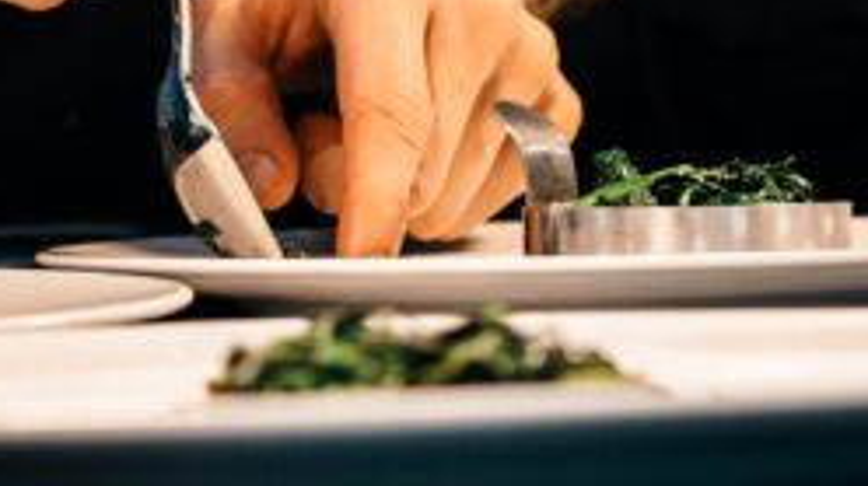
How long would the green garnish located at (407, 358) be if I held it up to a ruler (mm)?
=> 82 mm
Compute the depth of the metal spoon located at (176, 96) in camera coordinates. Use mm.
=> 1499 mm
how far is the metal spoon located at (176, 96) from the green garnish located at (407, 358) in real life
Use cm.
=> 40.1 cm
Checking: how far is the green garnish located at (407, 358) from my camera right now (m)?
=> 1.100 m
